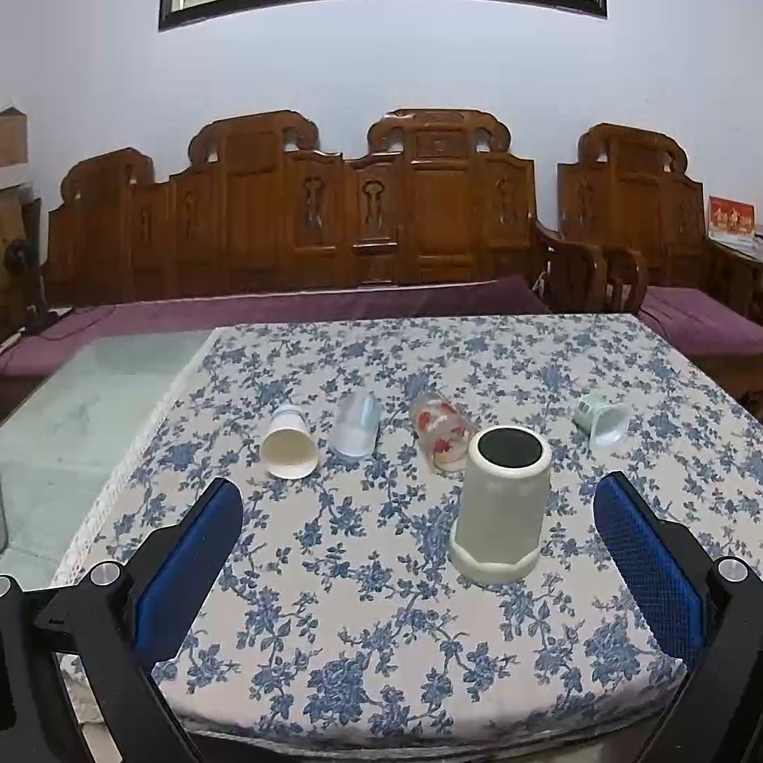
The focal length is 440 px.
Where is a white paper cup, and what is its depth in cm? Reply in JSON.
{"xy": [288, 444], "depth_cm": 48.8}
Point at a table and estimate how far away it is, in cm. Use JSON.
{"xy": [63, 412], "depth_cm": 60.5}
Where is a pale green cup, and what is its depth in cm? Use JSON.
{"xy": [603, 421], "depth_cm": 53.9}
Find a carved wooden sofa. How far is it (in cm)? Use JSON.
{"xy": [306, 219], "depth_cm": 151.3}
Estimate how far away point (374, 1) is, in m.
1.249
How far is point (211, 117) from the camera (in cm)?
138.4
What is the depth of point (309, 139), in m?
1.441
